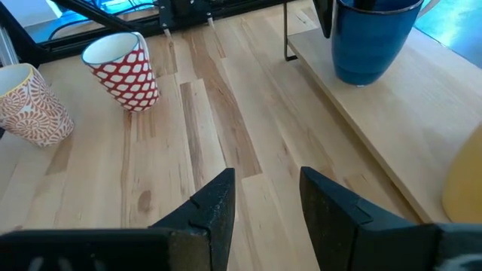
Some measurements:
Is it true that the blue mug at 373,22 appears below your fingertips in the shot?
No.
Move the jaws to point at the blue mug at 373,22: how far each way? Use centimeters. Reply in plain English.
12.1 cm to the right and 7.7 cm up should do it.
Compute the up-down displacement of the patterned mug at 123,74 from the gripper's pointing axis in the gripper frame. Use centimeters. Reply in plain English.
Roughly 1.5 cm up.
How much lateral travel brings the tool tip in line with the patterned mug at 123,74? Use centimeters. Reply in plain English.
Just about 18.8 cm to the left.
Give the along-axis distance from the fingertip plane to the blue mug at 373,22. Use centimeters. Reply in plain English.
About 18.0 cm along the axis.
